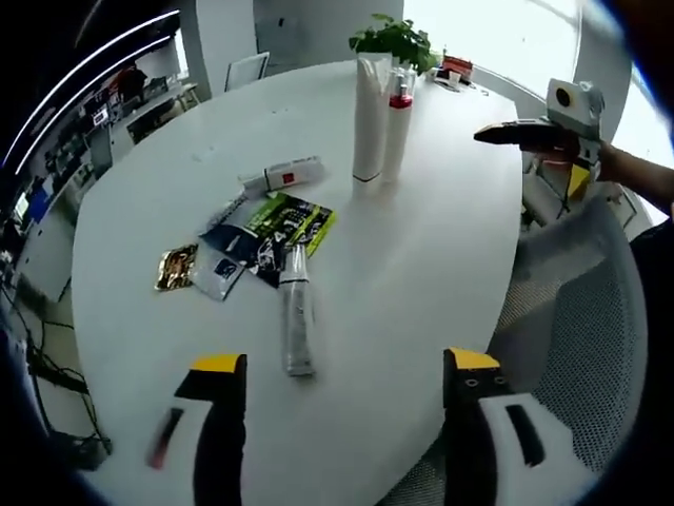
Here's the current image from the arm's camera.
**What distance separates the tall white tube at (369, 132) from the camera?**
8.3 inches

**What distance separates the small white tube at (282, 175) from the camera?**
11.5 inches

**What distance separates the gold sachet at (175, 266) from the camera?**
9.2 inches

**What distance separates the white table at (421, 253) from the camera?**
9.7 inches

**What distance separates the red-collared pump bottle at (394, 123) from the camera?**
9.2 inches

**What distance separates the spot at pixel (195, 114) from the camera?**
23.6 inches

